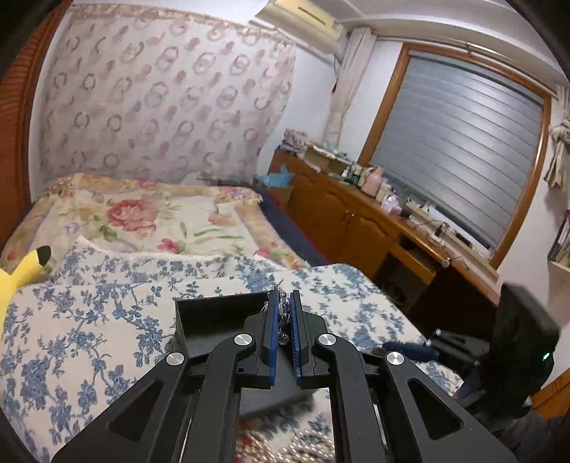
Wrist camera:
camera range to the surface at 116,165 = 53.7 in.
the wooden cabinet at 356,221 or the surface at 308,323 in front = The surface at 308,323.
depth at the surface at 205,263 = 28.4 in.
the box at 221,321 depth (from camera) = 9.5 in.
